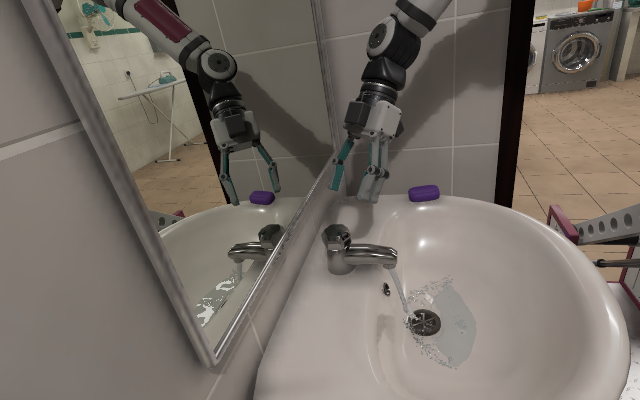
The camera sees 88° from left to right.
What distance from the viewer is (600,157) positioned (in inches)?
98.19

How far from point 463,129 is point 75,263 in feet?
2.766

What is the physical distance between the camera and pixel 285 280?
1.856 feet

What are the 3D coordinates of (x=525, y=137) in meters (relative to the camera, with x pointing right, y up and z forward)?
(1.882, 0.572, 3.059)

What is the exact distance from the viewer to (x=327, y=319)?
51.9cm

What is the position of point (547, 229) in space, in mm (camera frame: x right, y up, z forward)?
(423, -55, 621)

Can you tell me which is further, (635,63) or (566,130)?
(635,63)

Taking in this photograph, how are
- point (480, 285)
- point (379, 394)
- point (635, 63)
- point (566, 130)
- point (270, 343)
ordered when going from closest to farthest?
point (379, 394) → point (270, 343) → point (480, 285) → point (566, 130) → point (635, 63)

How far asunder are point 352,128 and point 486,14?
0.439 meters

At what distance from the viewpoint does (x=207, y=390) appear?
1.184 ft

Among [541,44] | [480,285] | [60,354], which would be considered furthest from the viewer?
[541,44]

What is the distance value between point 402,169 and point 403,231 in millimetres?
230

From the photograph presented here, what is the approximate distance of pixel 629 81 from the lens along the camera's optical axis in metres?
4.046

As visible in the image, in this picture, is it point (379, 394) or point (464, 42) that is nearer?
point (379, 394)

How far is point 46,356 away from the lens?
209 millimetres

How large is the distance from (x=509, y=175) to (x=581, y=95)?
410.0 cm

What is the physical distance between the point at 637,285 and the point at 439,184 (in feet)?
2.543

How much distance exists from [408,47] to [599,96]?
447.7 centimetres

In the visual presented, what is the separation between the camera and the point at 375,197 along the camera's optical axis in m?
0.556

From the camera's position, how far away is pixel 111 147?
9.30 inches

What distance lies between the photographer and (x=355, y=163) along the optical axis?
3.169ft

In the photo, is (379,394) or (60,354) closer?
(60,354)

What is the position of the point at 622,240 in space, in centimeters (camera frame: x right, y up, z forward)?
(89.5, -12.0, 98.8)
